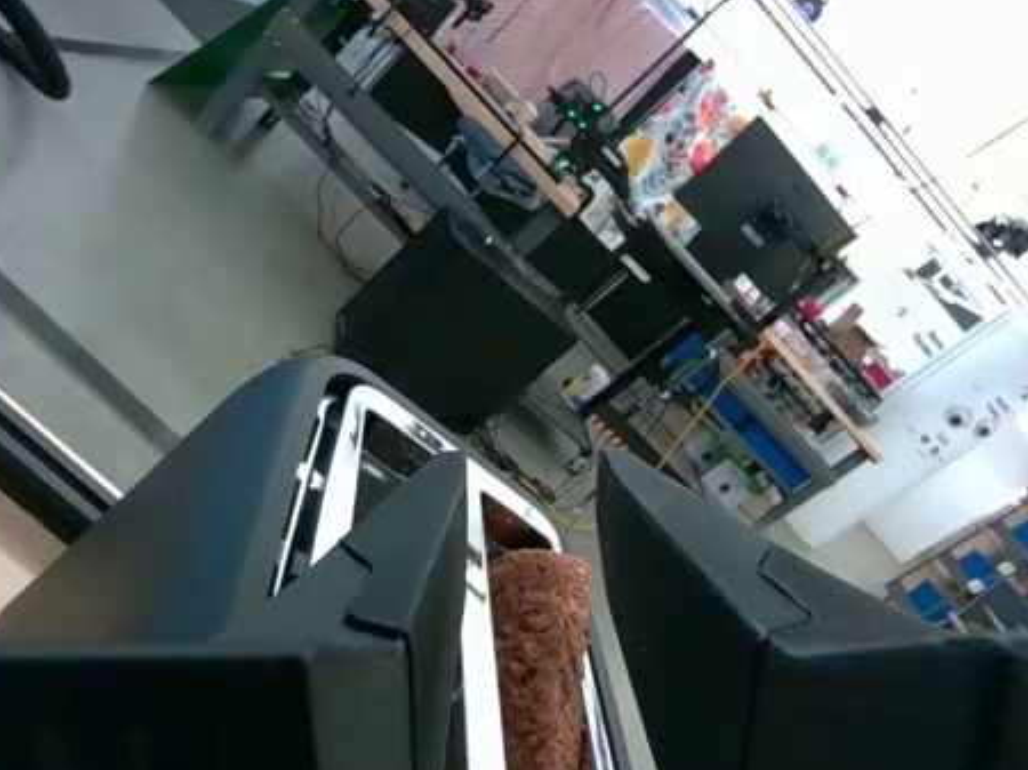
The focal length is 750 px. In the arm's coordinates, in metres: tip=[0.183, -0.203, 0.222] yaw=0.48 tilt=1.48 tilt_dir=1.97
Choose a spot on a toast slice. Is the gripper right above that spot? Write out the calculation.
Toast slice: pixel (528, 666)
Spot straight below the gripper: below the image
Offset right in the image: about 0.064 m
Offset up in the image: about 0.048 m
Image right, in the arm's axes = (cos(yaw), sin(yaw)) = (cos(0.48), sin(0.48)) = (0.887, 0.462)
Image up, in the arm's axes = (-sin(yaw), cos(yaw)) = (-0.462, 0.887)
Move = offset right * image right + offset up * image up = 0.064 * (0.887, 0.462) + 0.048 * (-0.462, 0.887) = (0.035, 0.072) m
New position = tip + move = (0.183, -0.203) + (0.035, 0.072) = (0.218, -0.131) m
Length of the move = sqrt(0.035^2 + 0.072^2) = 0.080 m
Lined up (within 0.02 m)? 0.080 >= 0.02, so no
